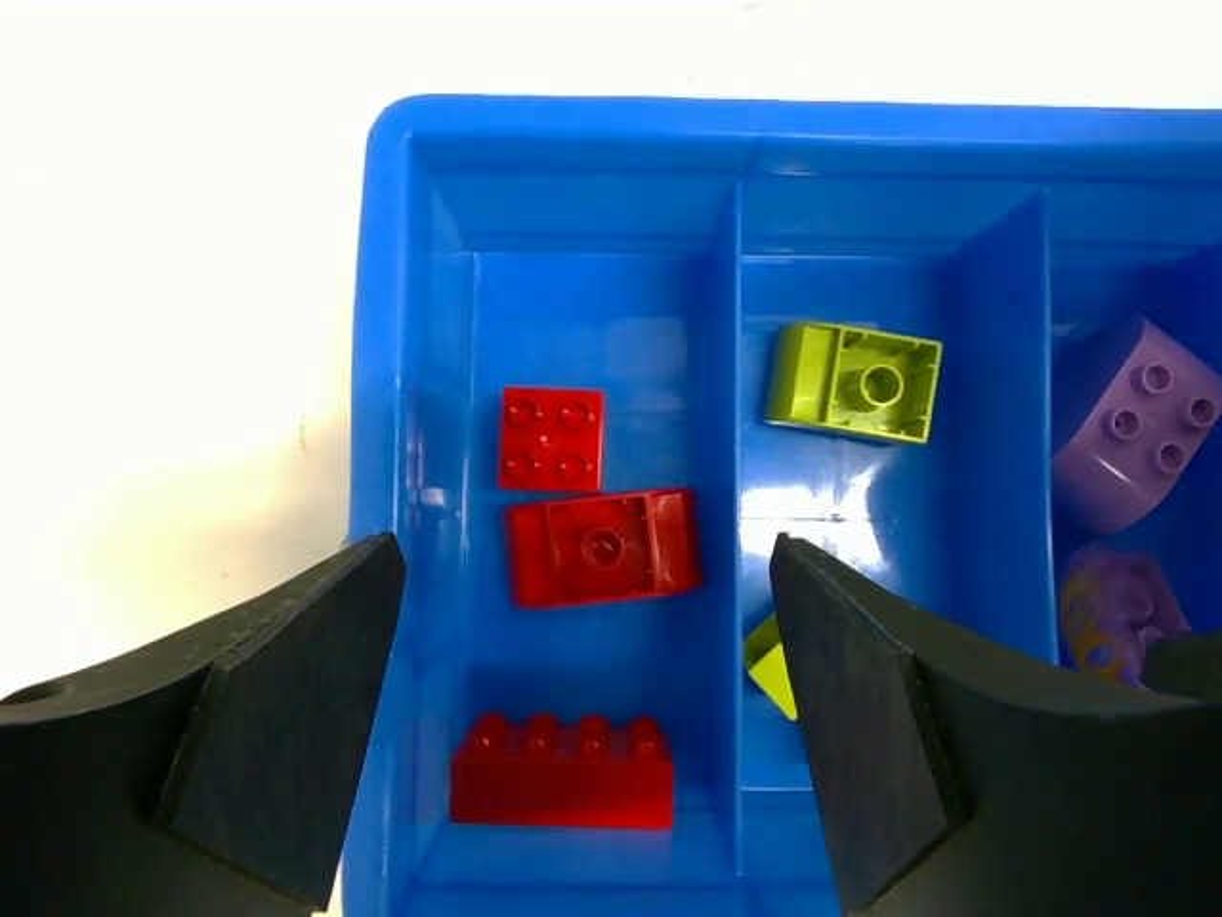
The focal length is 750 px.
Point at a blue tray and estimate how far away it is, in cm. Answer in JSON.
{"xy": [621, 247], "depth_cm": 24.6}
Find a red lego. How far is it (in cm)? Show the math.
Pixel: (548, 774)
Opposite edges: (451, 767), (672, 775)
Size in the image = sqrt((672 - 451)^2 + (775 - 767)^2) = 221 px
Real size ≈ 6.2 cm
Distance from the camera = focal length * real size / size in the image = 750 * 6.2 / 221 = 21.0 cm
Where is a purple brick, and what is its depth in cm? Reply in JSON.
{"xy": [1135, 400], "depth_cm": 21.1}
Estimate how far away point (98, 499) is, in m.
0.25
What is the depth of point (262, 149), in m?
0.26
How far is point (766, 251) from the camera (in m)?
0.25
